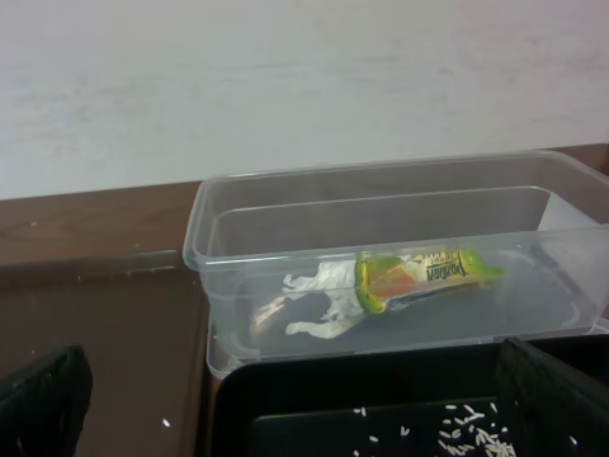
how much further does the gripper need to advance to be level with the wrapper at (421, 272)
Close to 164 millimetres.
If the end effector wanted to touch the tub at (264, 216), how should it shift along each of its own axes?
Using the gripper's own axes, the move from the fingertips to the tub at (264, 216) is 19 millimetres left, 72 millimetres down and 265 millimetres forward.
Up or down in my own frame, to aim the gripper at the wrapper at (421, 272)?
In the gripper frame, pointing straight at the wrapper at (421, 272) requires the gripper to move down.
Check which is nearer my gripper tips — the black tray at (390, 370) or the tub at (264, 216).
The black tray.
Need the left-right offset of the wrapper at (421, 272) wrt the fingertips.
Should be 90 millimetres right.
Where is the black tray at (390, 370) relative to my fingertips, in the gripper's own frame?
The gripper should go 67 millimetres right, 120 millimetres down and 129 millimetres forward.
